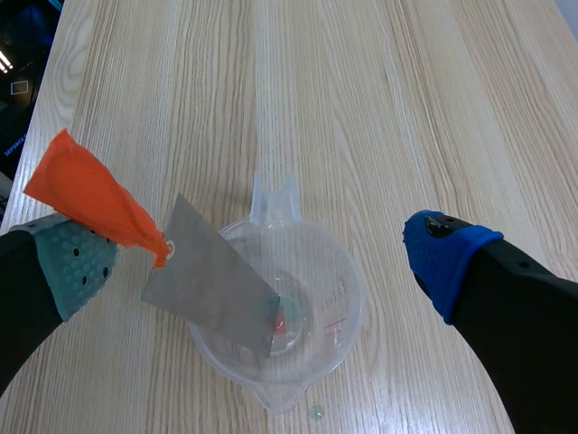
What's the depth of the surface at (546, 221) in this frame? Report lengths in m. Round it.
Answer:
0.32m.
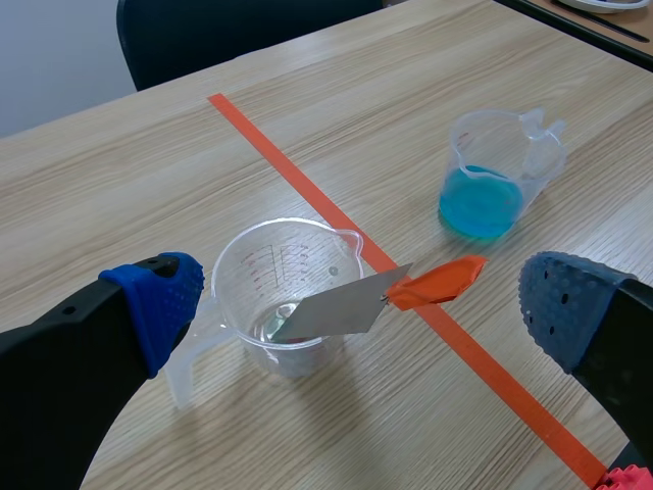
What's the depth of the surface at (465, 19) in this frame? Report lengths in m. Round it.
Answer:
0.66m.
